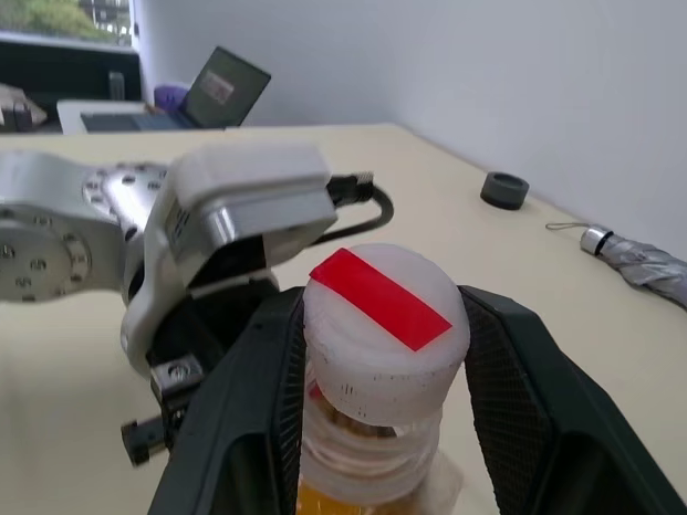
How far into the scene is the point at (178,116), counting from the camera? Approximately 114 centimetres
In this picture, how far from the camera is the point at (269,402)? Approximately 6 centimetres
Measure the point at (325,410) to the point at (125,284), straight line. Approximately 15 centimetres
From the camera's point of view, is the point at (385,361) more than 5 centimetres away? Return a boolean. True
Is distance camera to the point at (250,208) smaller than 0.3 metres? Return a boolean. True
